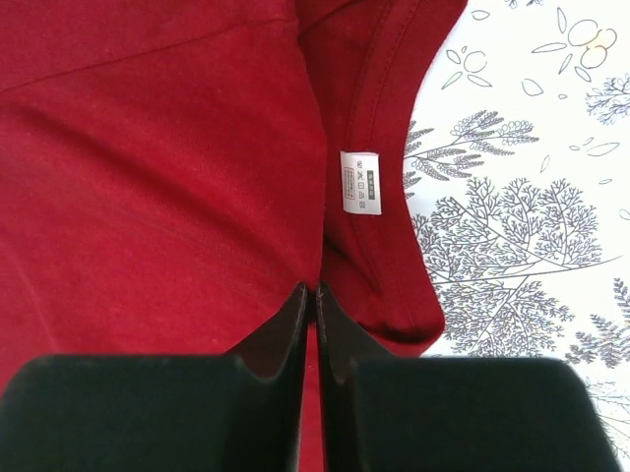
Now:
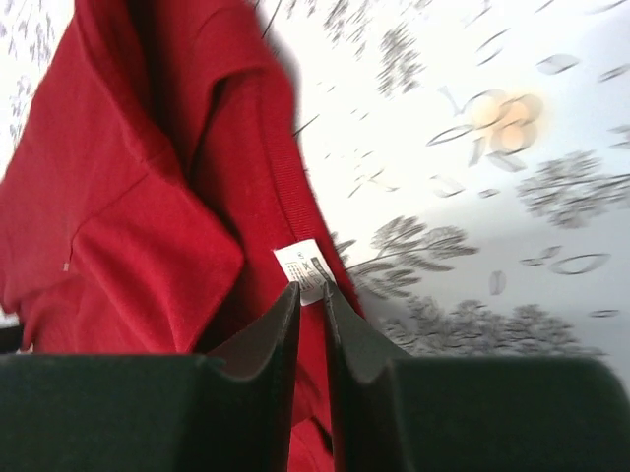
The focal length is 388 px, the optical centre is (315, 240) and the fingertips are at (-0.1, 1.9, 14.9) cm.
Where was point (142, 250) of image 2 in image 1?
[148, 122]
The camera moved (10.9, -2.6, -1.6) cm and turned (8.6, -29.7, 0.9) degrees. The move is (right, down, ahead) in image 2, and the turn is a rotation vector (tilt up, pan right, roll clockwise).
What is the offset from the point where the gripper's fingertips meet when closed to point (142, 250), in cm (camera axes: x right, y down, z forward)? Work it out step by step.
Same point in image 1: (148, 122)
Lens distortion: small
Corrected for the turn = (148, 122) rotated by (-8.6, 29.7, -0.9) degrees = (359, 192)
Disparity in x = 359 − 142 = 217 px
Pixels from centre = 359 − 315 = 44 px
Depth = (focal length × move right − pixels from centre × move ahead) / disparity = (388 × 10.9 − 44 × (-1.6)) / 217 = (4229.2 − (-70.4)) / 217 = 4299.6 / 217 = 19.8 cm
Right of the camera = (x − centre x) × depth / focal length = (142 − 315) × 19.8 / 388 = -8.8 cm
Down from the camera = (y − centre y) × depth / focal length = (250 − 240) × 19.8 / 388 = 0.5 cm
From the fingertips = (right, down, depth) − fingertips = (-8.8, 0.5, 19.8) − (-0.1, 1.9, 14.9) = (-8.7, -1.4, 4.9) cm
Between the fingers? no
